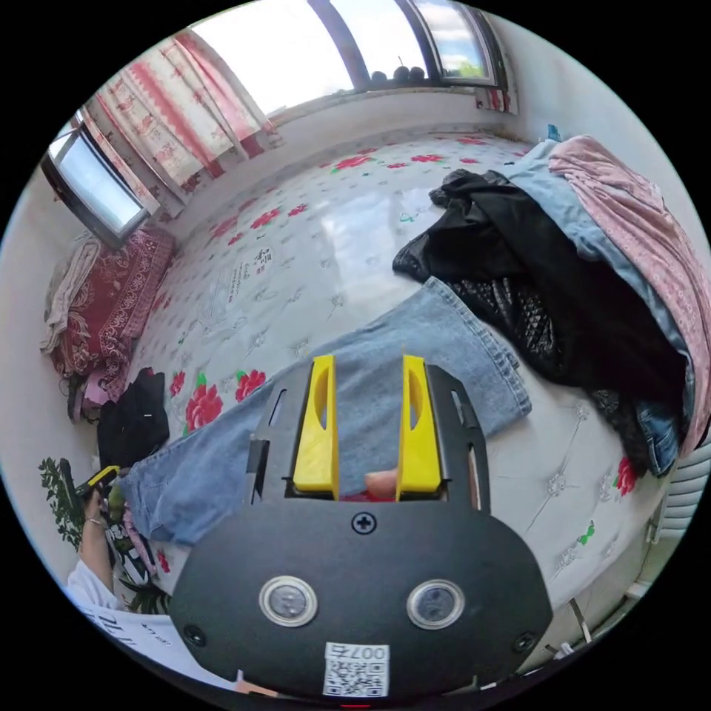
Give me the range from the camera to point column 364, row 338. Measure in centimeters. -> 36.5 cm
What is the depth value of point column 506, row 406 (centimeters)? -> 25.5 cm
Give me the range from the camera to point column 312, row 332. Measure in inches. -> 16.5 in
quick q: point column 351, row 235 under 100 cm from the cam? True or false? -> true
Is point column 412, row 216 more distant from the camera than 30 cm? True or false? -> true
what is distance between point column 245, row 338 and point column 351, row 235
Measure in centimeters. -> 40.0 cm
